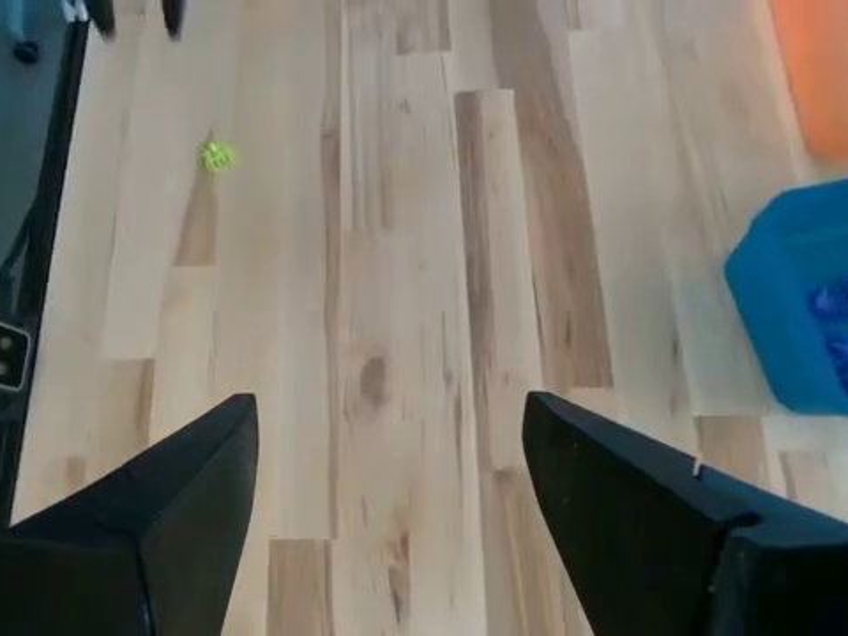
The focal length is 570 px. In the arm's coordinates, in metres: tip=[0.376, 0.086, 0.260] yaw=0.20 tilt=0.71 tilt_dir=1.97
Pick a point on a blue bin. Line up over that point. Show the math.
Blue bin: at (822, 235)
Where the gripper would land: (431, 486)
Gap right in the picture: about 0.254 m
Gap up in the picture: about 0.153 m
Picture right, in the arm's axes = (cos(yaw), sin(yaw)) = (cos(0.20), sin(0.20)) = (0.980, 0.199)
Picture up, in the arm's axes = (-sin(yaw), cos(yaw)) = (-0.199, 0.980)
Move = gap right * picture right + gap up * picture up = 0.254 * (0.980, 0.199) + 0.153 * (-0.199, 0.980) = (0.218, 0.200) m
Goal = tip + move = (0.376, 0.086) + (0.218, 0.200) = (0.594, 0.286) m
Length of the move = sqrt(0.218^2 + 0.200^2) = 0.296 m
Lined up already (within 0.02 m)? 0.296 >= 0.02, so no
